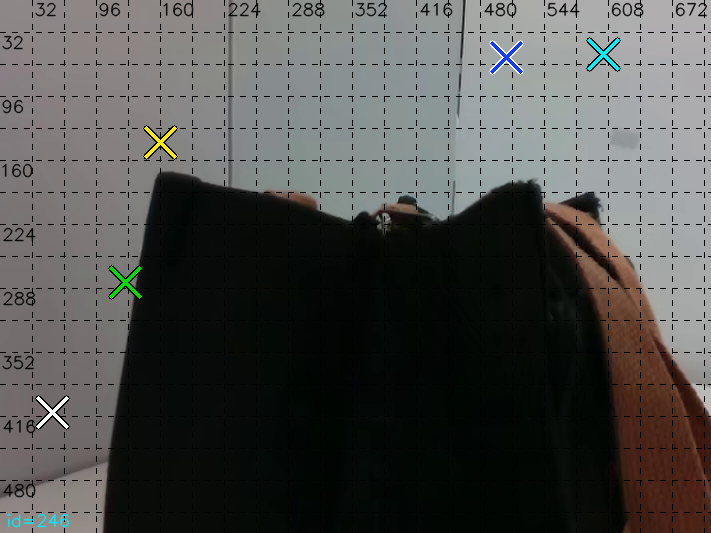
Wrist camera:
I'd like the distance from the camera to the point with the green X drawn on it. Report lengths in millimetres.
490 millimeters

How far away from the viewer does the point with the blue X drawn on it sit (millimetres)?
828 millimeters

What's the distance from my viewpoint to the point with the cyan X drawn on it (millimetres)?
781 millimeters

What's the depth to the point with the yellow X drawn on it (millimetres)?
500 millimeters

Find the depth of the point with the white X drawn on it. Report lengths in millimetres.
461 millimeters

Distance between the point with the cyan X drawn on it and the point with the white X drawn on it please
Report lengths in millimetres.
668 millimeters

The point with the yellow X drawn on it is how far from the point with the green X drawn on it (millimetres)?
105 millimeters

